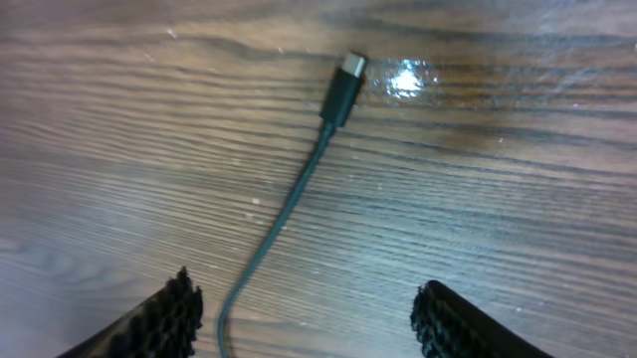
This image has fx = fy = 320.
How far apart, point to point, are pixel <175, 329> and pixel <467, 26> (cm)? 12.4 cm.
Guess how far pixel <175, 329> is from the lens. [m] 0.076 m.
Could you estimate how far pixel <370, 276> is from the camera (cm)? 15.8 cm.
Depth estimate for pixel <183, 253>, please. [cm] 20.4 cm.
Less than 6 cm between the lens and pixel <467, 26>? No.
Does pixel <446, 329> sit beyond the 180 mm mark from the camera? No.
